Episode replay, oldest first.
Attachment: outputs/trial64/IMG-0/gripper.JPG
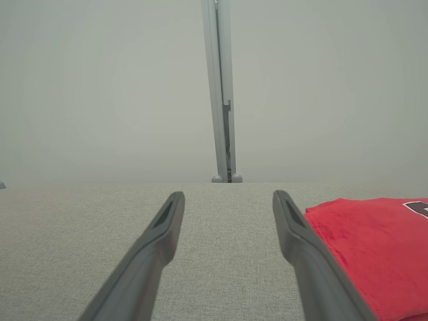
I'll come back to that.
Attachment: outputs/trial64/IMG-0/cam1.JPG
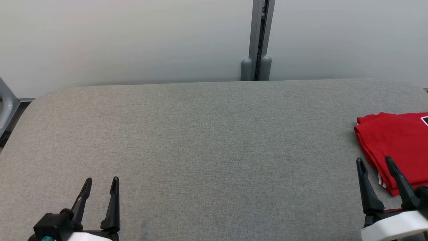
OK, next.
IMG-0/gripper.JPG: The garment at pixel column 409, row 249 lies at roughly 20.9 centimetres from the camera.
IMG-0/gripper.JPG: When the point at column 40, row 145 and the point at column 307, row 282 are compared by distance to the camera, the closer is the point at column 307, row 282.
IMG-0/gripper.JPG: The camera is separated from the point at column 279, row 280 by 24.8 centimetres.
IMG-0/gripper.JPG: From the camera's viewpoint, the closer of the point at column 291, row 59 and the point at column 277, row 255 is the point at column 277, row 255.
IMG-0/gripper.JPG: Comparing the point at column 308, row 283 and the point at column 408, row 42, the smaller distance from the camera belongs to the point at column 308, row 283.
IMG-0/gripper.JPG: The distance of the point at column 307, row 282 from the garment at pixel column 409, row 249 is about 23.8 centimetres.
